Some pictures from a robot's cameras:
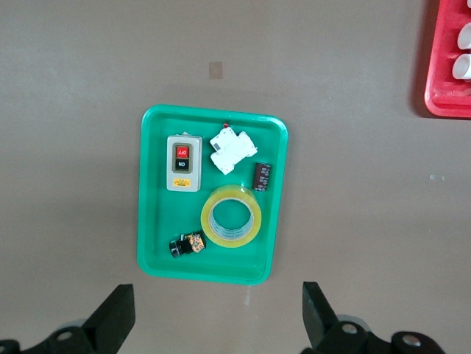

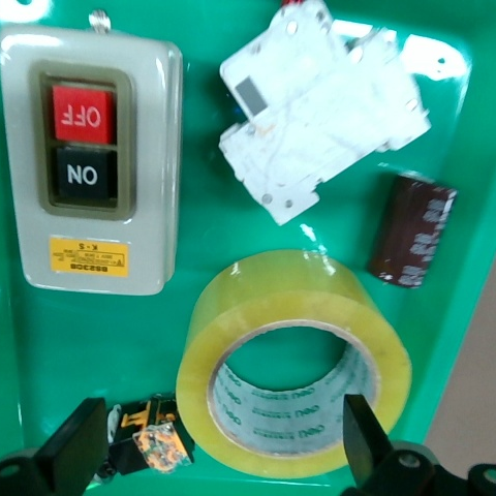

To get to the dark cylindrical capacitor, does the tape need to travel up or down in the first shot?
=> Up
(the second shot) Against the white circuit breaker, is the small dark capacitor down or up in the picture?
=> Down
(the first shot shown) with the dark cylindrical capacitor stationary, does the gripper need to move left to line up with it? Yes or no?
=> No
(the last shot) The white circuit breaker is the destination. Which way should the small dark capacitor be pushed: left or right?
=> Left
